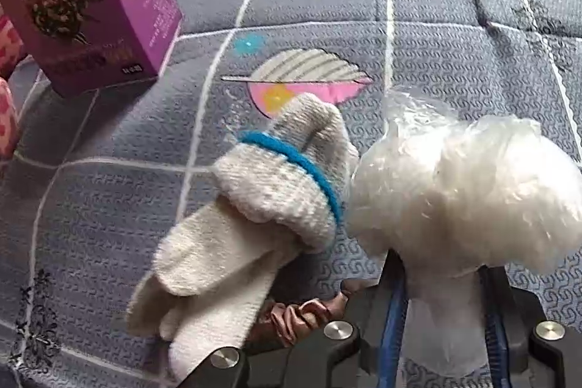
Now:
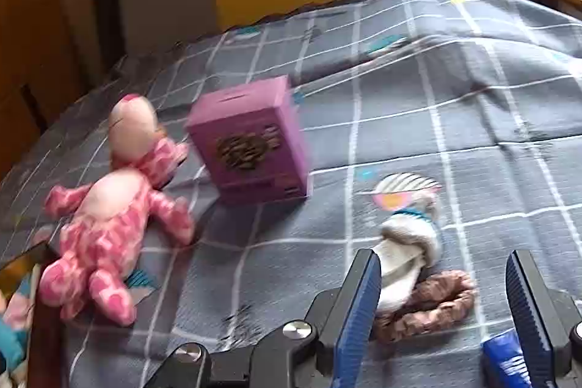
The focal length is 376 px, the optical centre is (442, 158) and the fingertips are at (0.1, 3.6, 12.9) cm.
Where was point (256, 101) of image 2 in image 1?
out of view
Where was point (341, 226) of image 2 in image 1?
[185, 139]
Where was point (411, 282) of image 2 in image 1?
[253, 307]
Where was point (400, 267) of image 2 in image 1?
[233, 275]
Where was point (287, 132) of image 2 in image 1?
out of view
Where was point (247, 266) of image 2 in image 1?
[48, 202]
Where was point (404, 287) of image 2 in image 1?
[237, 318]
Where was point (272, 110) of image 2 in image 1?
out of view
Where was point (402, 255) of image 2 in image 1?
[239, 247]
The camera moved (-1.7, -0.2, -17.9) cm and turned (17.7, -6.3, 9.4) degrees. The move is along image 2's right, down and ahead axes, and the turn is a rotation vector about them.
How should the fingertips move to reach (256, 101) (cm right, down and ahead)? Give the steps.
In image 1: out of view, so can't triangulate
Estimated depth: about 31.4 cm
Right of the camera: about -17.2 cm
Down from the camera: about -5.2 cm
Offset = (right, down, depth) - fingertips = (-17.2, -5.2, 31.4) - (0.1, 3.6, 12.9) = (-17.3, -8.8, 18.5) cm
Between the fingers? no
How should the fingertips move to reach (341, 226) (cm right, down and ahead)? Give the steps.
In image 1: (185, 139)
Lens distortion: too large to triangulate
Estimated depth: about 35.0 cm
Right of the camera: about -9.7 cm
Down from the camera: about 6.6 cm
Offset = (right, down, depth) - fingertips = (-9.7, 6.6, 35.0) - (0.1, 3.6, 12.9) = (-9.8, 3.0, 22.1) cm
Between the fingers? no
